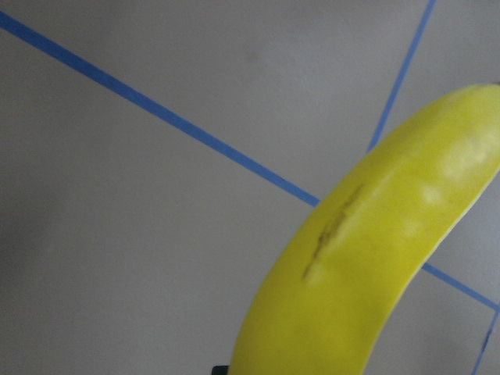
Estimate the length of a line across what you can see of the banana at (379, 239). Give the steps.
Physical span ≈ 3.8 cm
Edges: (322, 201), (420, 267)
Span in the image = √((420 − 322)² + (267 − 201)²) = 118 px
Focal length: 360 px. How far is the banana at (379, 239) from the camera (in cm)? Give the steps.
Depth = focal length × physical span ÷ span in the image = 360 × 3.8 ÷ 118 = 11.6 cm
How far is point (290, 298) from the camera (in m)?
0.114
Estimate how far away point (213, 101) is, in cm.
32.7
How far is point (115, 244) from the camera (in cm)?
30.6
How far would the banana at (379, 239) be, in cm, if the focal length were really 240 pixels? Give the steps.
Depth = focal length × physical span ÷ span in the image = 240 × 3.8 ÷ 118 = 7.7 cm
